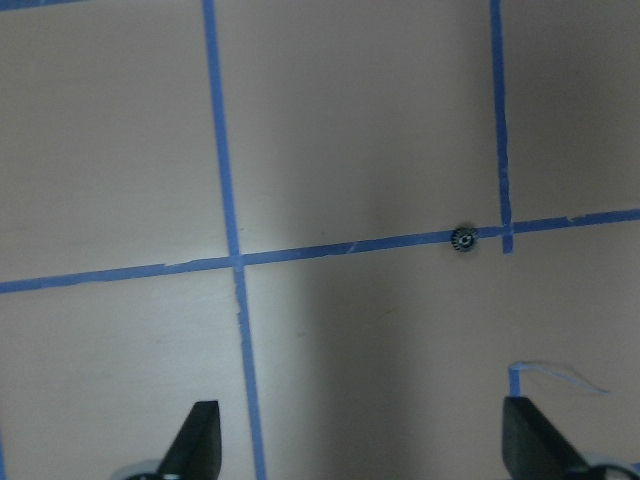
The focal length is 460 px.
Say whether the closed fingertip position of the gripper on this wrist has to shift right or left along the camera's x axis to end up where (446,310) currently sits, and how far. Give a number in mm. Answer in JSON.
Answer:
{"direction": "right", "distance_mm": 99}

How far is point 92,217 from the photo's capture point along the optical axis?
40.8 centimetres

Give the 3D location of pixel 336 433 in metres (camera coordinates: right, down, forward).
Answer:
(0.013, 0.177, 0.429)

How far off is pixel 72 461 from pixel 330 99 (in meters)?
0.407

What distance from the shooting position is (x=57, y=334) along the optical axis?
0.418 metres

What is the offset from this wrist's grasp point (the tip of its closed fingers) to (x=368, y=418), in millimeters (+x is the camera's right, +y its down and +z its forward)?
(30, 105, 268)

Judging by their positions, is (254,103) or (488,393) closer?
(254,103)

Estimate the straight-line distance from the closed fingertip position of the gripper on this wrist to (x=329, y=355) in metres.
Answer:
0.266

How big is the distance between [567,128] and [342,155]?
19.8 centimetres

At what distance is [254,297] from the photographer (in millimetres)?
416

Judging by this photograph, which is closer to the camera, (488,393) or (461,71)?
(461,71)

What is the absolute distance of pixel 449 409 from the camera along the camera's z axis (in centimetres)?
42.8

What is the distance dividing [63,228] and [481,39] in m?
0.399

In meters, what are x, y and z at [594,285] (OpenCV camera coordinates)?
(0.245, 0.039, 0.418)

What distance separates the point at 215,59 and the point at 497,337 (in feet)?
1.147

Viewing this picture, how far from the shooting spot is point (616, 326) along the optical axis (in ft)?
1.384

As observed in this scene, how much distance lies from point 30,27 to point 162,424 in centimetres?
36.7

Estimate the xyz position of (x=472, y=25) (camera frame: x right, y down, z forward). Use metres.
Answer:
(0.128, -0.185, 0.395)

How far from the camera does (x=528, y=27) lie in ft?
1.297

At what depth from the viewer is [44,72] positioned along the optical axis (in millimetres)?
396

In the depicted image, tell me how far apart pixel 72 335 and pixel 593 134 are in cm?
49.6

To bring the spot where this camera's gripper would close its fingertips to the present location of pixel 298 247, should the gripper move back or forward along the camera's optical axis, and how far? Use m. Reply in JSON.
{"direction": "forward", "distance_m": 0.252}

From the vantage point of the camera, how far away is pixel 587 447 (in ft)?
1.419

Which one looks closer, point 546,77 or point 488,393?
point 546,77

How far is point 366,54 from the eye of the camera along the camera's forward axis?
1.300 feet
